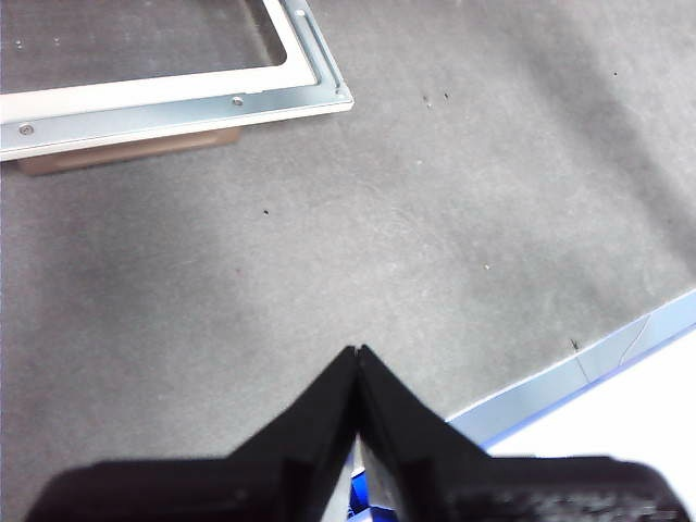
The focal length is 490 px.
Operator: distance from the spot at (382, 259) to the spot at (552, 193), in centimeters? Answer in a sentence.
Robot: From the spot at (382, 259) to the spot at (552, 193) it is 19.6cm.
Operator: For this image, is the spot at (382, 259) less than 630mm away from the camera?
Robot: yes
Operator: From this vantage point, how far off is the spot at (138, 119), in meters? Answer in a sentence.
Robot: The camera is separated from the spot at (138, 119) by 0.297m.
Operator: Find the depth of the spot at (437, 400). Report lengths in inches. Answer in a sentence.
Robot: The z-distance from the camera to the spot at (437, 400) is 13.7in.
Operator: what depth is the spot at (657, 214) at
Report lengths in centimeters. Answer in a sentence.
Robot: The camera is separated from the spot at (657, 214) by 50.1cm.
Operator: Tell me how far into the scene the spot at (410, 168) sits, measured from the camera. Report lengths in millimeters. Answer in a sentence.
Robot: Along the camera's viewing axis, the spot at (410, 168) is 412mm out.
